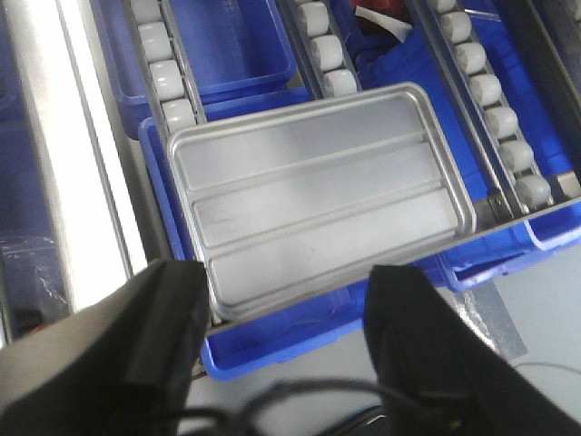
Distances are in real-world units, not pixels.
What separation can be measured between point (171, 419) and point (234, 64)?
2.846ft

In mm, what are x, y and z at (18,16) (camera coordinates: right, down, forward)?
(-179, -124, 309)

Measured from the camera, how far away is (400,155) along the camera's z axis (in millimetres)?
356

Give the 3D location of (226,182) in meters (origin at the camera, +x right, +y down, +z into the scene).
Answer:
(-0.038, -0.011, 0.317)

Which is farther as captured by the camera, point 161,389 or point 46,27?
point 46,27

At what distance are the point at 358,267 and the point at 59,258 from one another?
0.194 m

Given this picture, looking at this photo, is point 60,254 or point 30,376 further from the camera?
point 60,254

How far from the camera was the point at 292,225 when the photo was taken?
12.47 inches

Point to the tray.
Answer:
[318, 345]

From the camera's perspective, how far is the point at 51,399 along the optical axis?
0.063 metres

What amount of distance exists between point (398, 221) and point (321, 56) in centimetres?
16.7

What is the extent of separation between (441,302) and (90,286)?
23.2cm

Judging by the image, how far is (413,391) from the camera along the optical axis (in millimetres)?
74

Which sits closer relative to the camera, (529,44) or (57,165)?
(57,165)

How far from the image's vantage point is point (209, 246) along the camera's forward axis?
29.7 cm

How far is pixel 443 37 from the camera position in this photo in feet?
1.409

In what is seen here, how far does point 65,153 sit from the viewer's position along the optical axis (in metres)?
0.288

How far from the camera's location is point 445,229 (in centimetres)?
34.2
